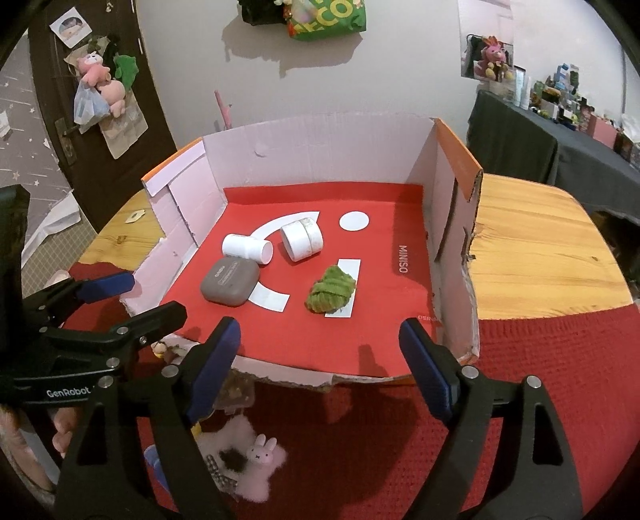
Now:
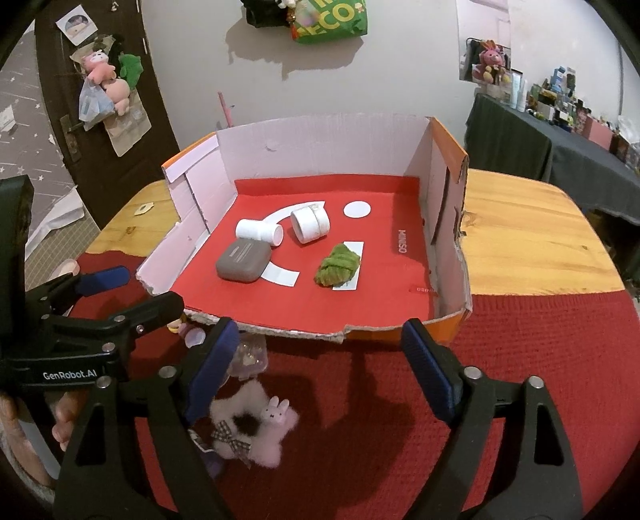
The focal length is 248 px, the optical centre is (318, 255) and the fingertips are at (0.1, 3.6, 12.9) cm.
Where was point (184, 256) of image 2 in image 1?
[170, 273]
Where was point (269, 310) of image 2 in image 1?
[255, 339]
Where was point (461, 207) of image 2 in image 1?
[472, 228]
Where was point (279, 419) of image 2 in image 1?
[265, 460]
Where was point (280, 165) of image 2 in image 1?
[272, 172]
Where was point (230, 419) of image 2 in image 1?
[216, 454]
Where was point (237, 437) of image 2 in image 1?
[224, 472]
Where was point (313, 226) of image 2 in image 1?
[304, 243]
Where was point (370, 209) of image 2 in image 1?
[369, 221]
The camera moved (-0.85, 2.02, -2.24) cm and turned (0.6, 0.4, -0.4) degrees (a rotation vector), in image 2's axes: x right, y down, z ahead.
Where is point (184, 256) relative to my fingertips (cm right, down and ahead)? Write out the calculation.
Same point in image 1: (170, 273)
Lens distortion: too large to triangulate
Estimated depth: about 25.9 cm
Right of the camera: about -15.7 cm
Down from the camera: about 0.2 cm
Offset = (right, down, depth) - fingertips = (-15.7, 0.2, 25.9) - (0.1, 3.6, 12.9) = (-15.8, -3.4, 13.0) cm
Would closing now pinch that exact spot? no
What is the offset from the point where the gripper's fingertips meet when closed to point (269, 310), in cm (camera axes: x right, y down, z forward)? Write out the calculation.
Same point in image 1: (255, 339)
Lens distortion: too large to triangulate
Estimated depth: about 20.2 cm
Right of the camera: about -4.2 cm
Down from the camera: about 4.7 cm
Offset = (right, down, depth) - fingertips = (-4.2, 4.7, 20.2) - (0.1, 3.6, 12.9) = (-4.3, 1.1, 7.3) cm
Would closing now pinch that exact spot? no
